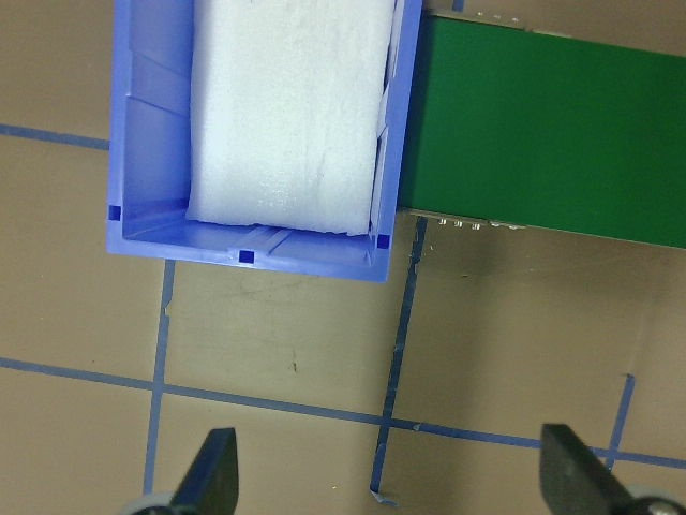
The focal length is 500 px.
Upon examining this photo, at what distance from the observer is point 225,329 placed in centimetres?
50.3

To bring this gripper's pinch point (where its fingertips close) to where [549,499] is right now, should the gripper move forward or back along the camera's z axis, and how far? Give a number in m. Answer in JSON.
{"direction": "back", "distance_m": 0.021}

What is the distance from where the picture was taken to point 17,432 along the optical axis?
20.69 inches

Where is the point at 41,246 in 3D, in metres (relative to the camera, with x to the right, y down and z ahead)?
(-0.302, -0.013, 0.492)

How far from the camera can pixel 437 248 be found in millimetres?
486

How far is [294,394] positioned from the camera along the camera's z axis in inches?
20.18

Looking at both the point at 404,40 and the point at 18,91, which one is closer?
the point at 404,40

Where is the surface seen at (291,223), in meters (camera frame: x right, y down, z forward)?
(-0.050, -0.032, 0.450)

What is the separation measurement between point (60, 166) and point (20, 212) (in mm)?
62

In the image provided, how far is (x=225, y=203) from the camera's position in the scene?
448 millimetres

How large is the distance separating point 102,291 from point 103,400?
117 millimetres

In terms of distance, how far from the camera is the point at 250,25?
424mm

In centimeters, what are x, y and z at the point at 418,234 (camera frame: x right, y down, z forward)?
(7.1, -2.4, 48.4)

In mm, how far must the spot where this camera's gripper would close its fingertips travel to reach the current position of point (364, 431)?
378

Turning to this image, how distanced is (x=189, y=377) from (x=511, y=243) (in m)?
0.35

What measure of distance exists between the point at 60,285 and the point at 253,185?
230 millimetres

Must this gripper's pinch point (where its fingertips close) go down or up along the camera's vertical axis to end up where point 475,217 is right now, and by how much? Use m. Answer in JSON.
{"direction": "up", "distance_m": 0.092}

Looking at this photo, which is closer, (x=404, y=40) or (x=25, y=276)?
(x=404, y=40)

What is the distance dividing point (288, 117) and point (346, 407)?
292 millimetres

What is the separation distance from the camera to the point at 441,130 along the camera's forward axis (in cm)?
39.9

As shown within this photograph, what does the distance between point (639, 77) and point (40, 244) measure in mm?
558

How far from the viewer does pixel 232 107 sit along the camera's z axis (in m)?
0.43

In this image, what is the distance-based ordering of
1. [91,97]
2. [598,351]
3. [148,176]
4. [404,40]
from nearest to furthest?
[404,40] < [148,176] < [91,97] < [598,351]

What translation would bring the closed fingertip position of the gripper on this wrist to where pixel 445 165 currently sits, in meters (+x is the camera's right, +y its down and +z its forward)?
(0.068, -0.133, 0.242)

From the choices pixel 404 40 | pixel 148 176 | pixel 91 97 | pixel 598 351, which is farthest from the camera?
pixel 598 351

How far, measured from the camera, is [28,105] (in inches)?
18.52

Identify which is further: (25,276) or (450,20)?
(25,276)
